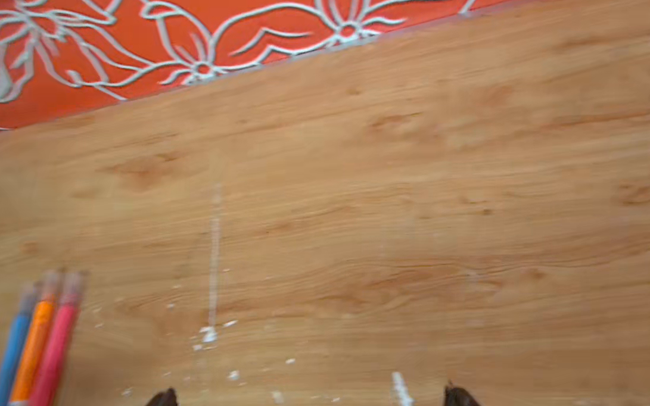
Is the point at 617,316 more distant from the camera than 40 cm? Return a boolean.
False
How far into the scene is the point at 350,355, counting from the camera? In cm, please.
32.4 cm
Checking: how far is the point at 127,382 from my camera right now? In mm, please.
360 mm
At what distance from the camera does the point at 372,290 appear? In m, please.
0.347 m
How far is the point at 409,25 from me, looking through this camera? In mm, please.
560 mm
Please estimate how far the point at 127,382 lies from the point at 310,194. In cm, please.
23.5 cm
